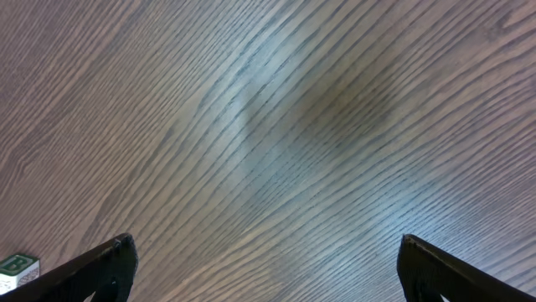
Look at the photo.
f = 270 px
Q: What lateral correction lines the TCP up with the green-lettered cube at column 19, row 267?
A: left 273 mm
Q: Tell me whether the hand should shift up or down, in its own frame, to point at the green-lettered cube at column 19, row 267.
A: down
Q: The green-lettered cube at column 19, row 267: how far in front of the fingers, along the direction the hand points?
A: 144 mm
